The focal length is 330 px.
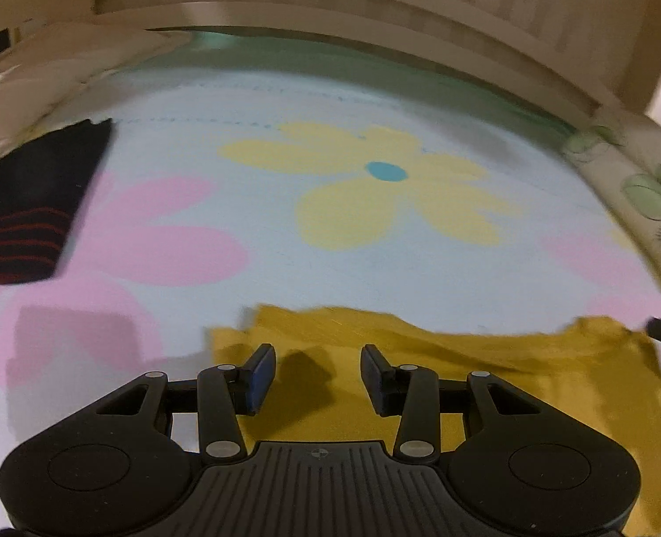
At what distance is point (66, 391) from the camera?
5.14 inches

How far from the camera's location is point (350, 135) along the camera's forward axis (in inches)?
15.46

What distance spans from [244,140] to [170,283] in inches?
8.09

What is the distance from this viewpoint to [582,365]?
0.206 m

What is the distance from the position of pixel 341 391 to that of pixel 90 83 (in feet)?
2.112

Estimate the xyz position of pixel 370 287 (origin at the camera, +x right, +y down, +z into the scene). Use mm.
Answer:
(28, 13, 233)

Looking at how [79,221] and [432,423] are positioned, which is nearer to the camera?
[432,423]

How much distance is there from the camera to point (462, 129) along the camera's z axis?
51.6 centimetres

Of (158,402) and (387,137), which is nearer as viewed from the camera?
(158,402)

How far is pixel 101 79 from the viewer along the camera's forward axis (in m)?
0.428

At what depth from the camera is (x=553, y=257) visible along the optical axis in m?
0.312

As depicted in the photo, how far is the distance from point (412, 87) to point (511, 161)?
0.959 ft

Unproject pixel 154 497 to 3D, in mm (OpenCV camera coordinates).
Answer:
(-31, 40, 41)

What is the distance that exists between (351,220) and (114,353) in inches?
8.23

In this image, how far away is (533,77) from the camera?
2.458 ft

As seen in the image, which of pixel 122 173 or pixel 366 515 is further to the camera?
pixel 122 173

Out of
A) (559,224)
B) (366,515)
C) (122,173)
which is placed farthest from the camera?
(559,224)

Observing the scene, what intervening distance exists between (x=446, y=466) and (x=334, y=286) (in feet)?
0.575

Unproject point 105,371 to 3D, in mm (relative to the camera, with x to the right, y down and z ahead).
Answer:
(-127, 57, 147)

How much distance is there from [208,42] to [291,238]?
0.719 metres

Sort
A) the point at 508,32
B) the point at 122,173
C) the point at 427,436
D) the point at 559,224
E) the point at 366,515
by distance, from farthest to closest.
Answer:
the point at 508,32 > the point at 559,224 > the point at 122,173 > the point at 427,436 > the point at 366,515

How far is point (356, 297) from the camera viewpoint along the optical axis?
0.736 ft

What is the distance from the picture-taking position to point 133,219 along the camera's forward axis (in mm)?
229
